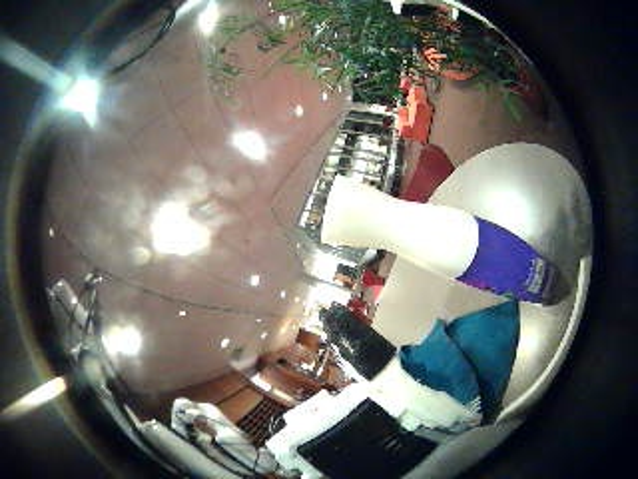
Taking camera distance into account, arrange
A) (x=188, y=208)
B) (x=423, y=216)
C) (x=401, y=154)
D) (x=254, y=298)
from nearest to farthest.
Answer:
1. (x=423, y=216)
2. (x=188, y=208)
3. (x=254, y=298)
4. (x=401, y=154)

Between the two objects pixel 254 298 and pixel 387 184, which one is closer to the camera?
pixel 254 298

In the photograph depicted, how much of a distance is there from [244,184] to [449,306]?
3.105 metres

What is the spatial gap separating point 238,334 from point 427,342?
4.525 m

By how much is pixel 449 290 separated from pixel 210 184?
9.061 feet

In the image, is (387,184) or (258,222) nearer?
(258,222)

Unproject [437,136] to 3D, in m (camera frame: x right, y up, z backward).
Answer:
(2.350, 1.938, -2.104)

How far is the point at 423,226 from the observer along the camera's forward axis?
3.08 inches

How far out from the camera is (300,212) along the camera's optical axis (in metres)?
4.791

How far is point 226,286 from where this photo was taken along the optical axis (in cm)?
274.5

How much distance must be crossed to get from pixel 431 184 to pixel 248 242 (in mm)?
3249

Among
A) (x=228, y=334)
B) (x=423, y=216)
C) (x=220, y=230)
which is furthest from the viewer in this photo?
(x=228, y=334)

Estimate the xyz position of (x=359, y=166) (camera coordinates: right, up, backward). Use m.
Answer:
(1.668, 2.723, -5.563)

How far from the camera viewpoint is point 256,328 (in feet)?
13.151

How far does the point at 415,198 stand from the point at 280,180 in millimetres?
3311

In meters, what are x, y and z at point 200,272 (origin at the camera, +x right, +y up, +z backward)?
(-1.985, -0.624, -2.131)

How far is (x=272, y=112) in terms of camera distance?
2583 mm

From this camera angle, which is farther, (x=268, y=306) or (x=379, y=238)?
(x=268, y=306)

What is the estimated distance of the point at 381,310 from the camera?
681 millimetres

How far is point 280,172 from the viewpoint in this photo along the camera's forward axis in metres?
3.447

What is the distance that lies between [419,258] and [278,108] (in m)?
3.949

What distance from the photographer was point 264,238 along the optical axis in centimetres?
356.7

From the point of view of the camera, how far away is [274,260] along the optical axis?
416.2cm
